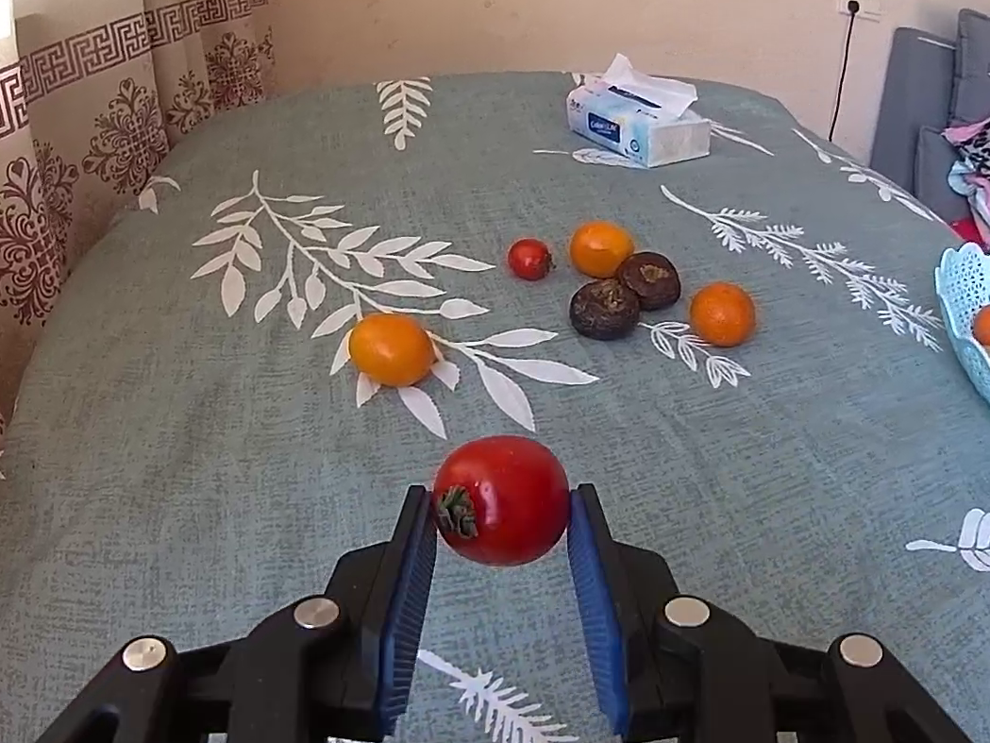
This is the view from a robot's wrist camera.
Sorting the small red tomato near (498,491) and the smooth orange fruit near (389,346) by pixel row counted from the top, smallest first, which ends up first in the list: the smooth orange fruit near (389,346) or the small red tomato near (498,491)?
The smooth orange fruit
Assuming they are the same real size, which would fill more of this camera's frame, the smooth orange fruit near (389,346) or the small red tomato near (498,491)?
The small red tomato
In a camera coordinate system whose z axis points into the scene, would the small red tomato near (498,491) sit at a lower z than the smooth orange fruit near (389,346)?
Yes
